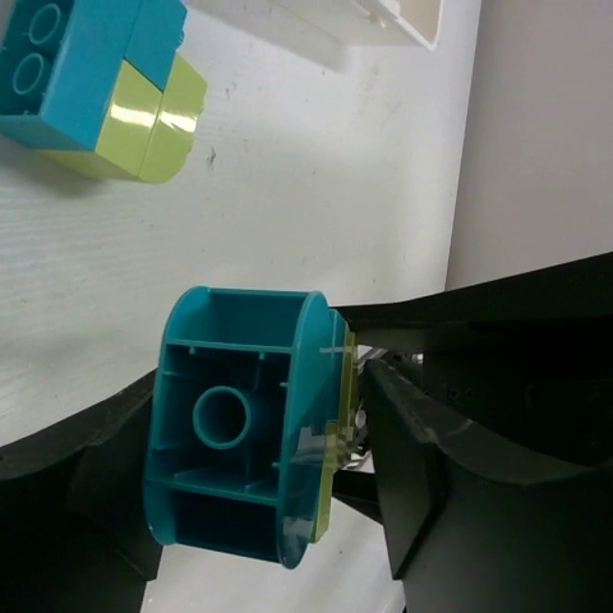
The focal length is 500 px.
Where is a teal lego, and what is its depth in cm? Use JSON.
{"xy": [252, 360], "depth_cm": 11.2}
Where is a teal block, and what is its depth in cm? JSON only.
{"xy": [157, 35], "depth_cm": 16.4}
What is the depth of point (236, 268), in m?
0.281
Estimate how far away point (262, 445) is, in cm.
11.0
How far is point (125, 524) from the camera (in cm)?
9.2
